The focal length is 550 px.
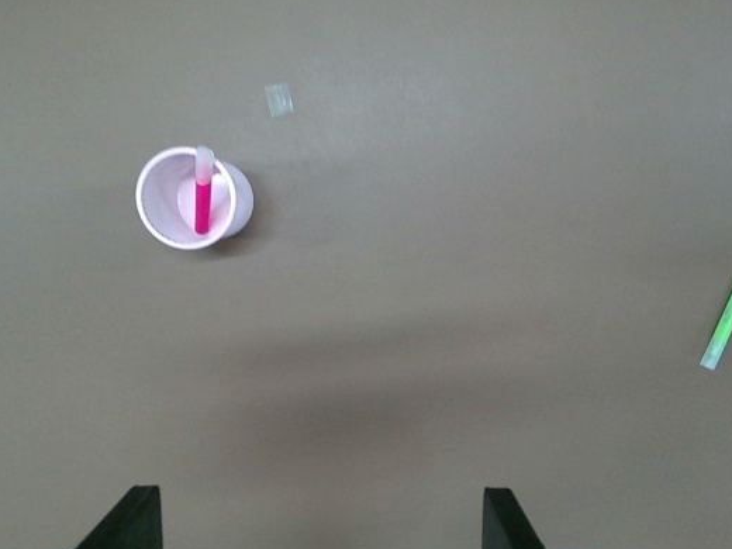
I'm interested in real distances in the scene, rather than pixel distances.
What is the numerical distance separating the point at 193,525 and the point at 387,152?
1.603 feet

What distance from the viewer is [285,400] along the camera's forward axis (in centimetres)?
61.5

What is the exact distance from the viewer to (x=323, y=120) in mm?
574

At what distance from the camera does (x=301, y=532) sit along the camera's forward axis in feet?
2.091

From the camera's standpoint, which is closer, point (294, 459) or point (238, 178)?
point (238, 178)

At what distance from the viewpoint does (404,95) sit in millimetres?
571

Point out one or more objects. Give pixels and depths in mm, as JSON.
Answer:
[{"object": "pink cup", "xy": [158, 217], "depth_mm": 522}, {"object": "pink marker", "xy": [203, 202], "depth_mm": 523}]

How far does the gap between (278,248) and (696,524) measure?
1.926 ft

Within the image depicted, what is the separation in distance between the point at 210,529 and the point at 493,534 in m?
0.593

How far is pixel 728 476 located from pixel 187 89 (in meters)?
0.746

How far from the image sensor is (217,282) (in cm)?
59.7

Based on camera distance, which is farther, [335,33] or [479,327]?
[479,327]

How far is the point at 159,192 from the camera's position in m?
0.530

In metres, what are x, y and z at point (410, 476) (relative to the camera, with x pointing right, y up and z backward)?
(0.052, -0.236, -0.629)

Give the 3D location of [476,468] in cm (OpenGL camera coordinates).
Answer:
(12.8, -22.5, -62.7)

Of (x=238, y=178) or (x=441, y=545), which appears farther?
(x=441, y=545)

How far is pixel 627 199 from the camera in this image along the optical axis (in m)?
0.585

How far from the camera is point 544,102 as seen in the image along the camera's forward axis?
1.876 ft
